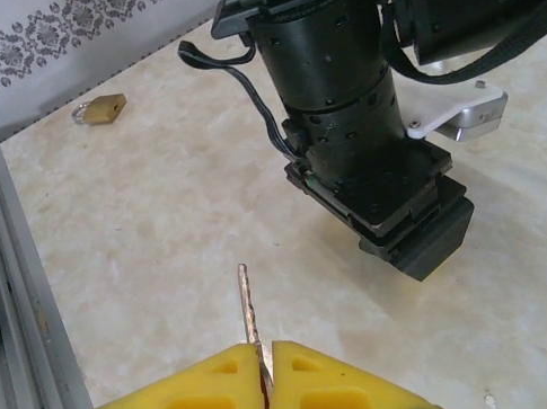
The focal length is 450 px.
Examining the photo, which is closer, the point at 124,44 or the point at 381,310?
the point at 381,310

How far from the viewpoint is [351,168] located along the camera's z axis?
23.4 centimetres

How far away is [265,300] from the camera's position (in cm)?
32.5

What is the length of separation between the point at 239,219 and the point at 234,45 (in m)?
0.32

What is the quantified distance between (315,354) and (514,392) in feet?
0.71

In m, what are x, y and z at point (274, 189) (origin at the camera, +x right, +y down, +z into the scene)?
(0.001, -0.013, 0.399)

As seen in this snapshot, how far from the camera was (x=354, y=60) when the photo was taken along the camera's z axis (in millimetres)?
188

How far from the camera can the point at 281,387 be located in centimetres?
7.2

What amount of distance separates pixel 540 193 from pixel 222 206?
25.1cm

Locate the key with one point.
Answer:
(249, 302)

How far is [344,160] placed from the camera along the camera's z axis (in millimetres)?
229

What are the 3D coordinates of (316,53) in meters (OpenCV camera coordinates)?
(0.018, -0.062, 0.182)

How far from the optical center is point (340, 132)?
21.5cm

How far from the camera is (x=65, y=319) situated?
36.0cm

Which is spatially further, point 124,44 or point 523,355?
point 124,44

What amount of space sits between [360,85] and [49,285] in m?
0.34

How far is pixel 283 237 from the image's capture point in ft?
1.18

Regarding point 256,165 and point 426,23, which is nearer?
point 426,23
